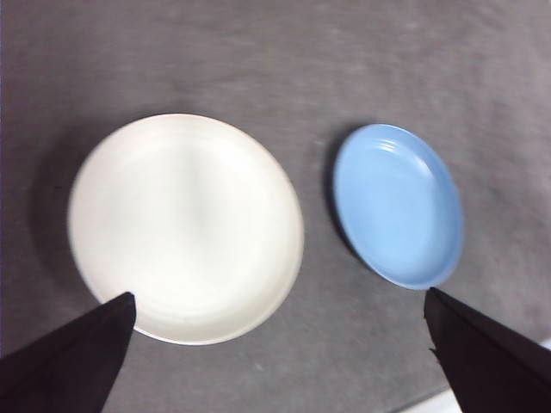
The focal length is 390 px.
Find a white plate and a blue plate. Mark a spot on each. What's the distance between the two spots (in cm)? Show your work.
White plate: pixel (185, 227), depth ~ 35.6 cm
Blue plate: pixel (398, 206), depth ~ 48.9 cm
Offset in the image plane ~ 23.4 cm
Depth offset = 48.9 - 35.6 = 13.3 cm
Straight-line distance = sqrt(offset in the image plane**2 + depth offset**2) = sqrt(23.4**2 + 13.3**2) = 26.9 cm
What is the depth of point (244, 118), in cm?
42.0
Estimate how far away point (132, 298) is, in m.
0.121
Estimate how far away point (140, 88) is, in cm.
37.2
